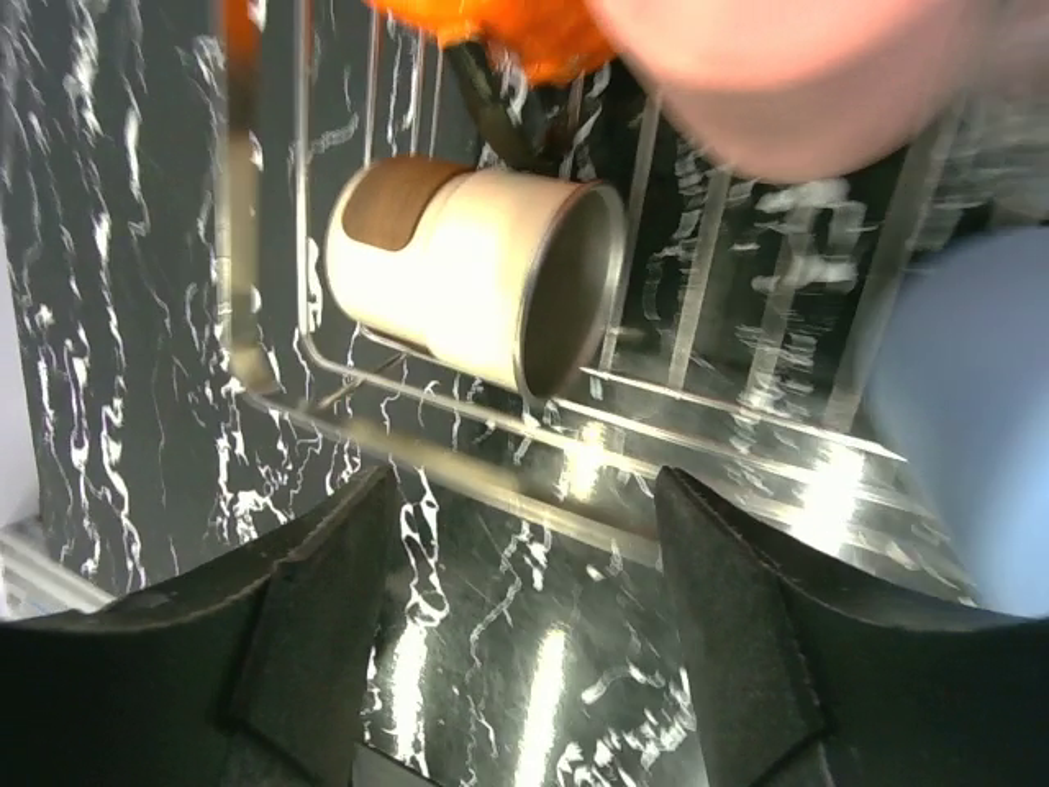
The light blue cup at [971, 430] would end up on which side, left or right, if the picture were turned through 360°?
right

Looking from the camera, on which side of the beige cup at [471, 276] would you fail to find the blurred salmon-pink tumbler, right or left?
left

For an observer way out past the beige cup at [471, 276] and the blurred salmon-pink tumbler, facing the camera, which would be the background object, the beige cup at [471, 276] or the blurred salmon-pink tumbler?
the blurred salmon-pink tumbler

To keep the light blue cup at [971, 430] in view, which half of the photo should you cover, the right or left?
left

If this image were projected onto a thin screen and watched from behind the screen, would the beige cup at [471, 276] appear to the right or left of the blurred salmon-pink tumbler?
right

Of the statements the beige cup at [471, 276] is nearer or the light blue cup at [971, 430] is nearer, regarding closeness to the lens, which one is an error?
the beige cup is nearer

